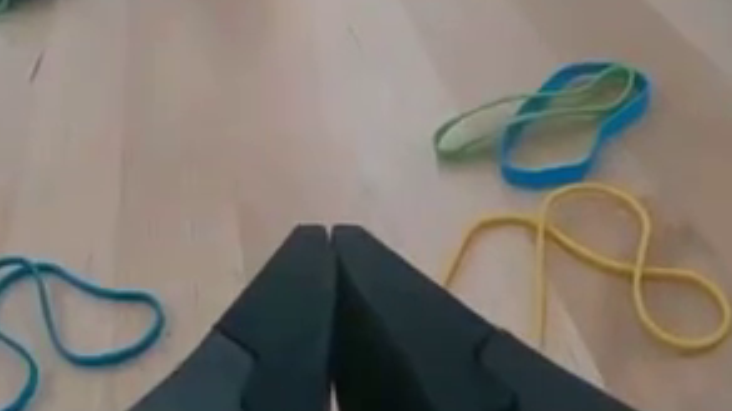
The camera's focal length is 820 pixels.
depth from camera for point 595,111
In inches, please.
12.2 in
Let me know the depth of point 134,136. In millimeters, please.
352 mm
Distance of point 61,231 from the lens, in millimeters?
314 mm
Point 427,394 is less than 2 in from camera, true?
no
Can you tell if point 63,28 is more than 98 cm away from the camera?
no
